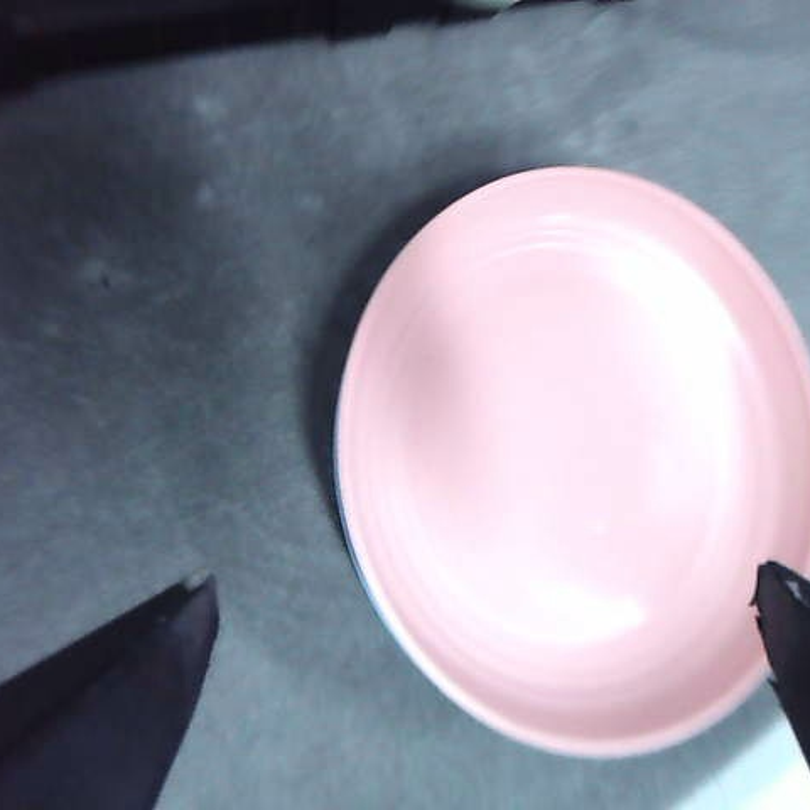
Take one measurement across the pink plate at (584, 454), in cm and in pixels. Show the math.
True size ~ 19.7 cm
Opposite edges: (583, 167), (583, 755)
Size in the image = 755 - 167 = 588 px
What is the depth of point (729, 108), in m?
0.36
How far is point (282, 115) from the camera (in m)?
0.27
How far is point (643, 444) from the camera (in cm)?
30.0
